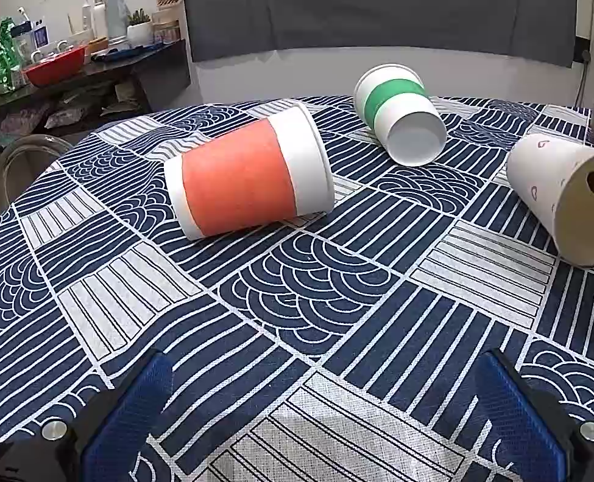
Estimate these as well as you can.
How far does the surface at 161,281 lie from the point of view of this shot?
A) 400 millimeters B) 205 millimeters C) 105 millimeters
B) 205 millimeters
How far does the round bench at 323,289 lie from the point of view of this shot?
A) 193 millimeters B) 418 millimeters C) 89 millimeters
A) 193 millimeters
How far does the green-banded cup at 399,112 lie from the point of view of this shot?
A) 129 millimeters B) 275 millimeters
B) 275 millimeters
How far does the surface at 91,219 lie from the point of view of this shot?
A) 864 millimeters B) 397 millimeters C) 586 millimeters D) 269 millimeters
D) 269 millimeters
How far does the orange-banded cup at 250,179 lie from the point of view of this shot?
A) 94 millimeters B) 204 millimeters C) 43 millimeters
B) 204 millimeters
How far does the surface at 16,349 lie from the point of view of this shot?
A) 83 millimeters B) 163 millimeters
B) 163 millimeters
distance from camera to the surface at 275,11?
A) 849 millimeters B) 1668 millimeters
A) 849 millimeters
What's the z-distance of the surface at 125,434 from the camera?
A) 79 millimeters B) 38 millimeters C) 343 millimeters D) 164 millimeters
A) 79 millimeters
